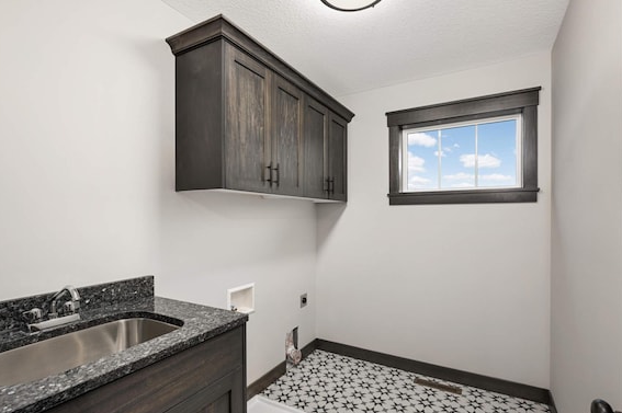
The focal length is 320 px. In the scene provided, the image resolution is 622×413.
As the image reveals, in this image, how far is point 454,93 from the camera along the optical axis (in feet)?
8.66

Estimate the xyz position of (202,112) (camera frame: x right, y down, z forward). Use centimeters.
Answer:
(-57, -50, 171)

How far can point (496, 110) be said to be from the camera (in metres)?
2.49

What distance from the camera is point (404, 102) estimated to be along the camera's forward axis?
2828 millimetres

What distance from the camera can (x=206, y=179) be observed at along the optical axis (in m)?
1.68

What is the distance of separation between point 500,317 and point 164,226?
2463 mm

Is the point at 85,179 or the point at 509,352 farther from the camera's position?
the point at 509,352

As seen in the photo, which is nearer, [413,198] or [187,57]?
[187,57]

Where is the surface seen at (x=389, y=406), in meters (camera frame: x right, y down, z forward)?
(0.55, 1.40, 2.18)

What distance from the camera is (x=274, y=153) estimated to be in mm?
2026

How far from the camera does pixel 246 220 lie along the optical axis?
7.64 feet

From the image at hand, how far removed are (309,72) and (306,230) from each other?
1.40 m

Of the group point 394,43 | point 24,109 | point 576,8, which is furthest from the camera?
point 394,43

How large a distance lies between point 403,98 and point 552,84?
41.4 inches

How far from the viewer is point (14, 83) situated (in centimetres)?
123

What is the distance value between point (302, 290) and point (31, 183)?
2200mm

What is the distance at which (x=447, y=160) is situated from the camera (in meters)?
2.76

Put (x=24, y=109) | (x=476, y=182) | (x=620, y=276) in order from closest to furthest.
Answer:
(x=620, y=276) < (x=24, y=109) < (x=476, y=182)

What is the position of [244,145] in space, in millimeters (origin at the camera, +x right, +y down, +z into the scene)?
(-368, -334, 1767)

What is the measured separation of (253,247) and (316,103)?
1.20 m

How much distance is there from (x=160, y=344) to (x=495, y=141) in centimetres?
271

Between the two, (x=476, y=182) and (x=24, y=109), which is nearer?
(x=24, y=109)

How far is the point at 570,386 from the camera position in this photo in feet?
5.41
